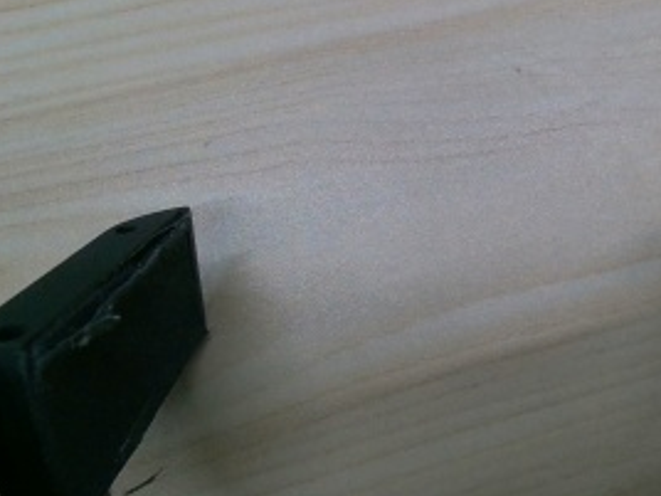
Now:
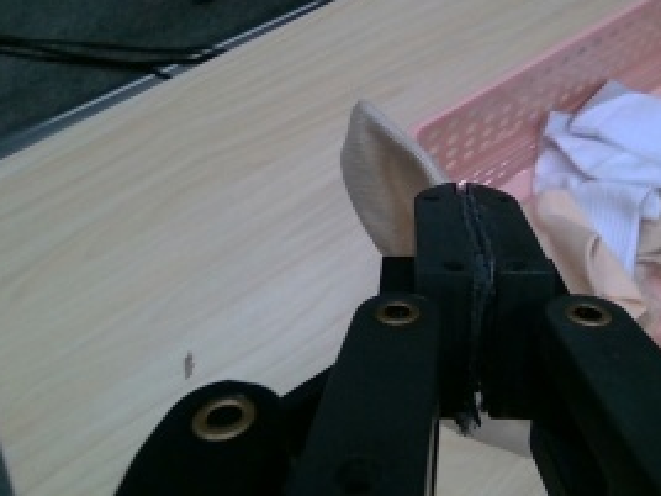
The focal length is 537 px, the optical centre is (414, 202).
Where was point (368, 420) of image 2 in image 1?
on the gripper
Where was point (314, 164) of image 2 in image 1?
out of view
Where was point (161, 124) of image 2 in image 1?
out of view
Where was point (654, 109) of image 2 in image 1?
out of view
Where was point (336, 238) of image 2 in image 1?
out of view
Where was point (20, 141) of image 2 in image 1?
out of view
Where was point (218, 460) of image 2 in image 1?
on the gripper
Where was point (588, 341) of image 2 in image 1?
on the gripper
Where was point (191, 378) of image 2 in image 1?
out of view
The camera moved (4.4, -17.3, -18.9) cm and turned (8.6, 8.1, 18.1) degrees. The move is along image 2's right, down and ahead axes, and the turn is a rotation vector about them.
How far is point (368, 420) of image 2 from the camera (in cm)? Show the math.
Match in image 1: it moves with the camera, so can't triangulate
Depth ~ 5.5 cm
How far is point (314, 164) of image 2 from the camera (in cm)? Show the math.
Match in image 1: out of view, so can't triangulate
Depth ~ 40.1 cm
